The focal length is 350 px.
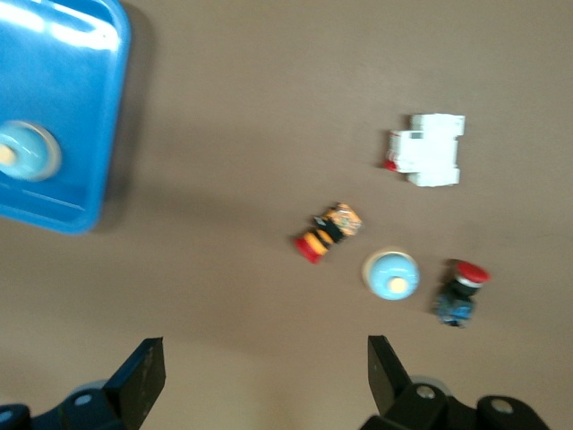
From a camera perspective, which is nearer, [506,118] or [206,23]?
[206,23]

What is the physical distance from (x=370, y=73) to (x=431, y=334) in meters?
0.352

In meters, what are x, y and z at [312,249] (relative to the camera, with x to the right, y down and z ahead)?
(0.027, 0.039, 0.405)

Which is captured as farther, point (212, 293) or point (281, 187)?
point (212, 293)

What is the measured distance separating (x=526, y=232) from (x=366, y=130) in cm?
24.4

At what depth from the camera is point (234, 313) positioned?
1.529 feet

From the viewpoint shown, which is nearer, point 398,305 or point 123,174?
point 123,174

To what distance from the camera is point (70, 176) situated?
412mm

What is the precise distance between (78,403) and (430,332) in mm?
465

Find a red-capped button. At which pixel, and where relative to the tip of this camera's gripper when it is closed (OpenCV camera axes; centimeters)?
[460,292], offset (22.2, 3.4, 25.9)

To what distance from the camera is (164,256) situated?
0.443 metres

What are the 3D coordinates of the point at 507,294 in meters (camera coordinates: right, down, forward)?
(0.291, 0.104, 0.457)

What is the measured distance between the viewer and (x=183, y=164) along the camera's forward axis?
0.409 m

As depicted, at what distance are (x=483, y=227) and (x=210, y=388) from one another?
0.434m

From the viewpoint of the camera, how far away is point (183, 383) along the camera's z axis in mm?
500

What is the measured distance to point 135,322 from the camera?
1.544 feet

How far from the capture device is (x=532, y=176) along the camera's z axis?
41.1cm

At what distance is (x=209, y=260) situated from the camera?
44.4cm
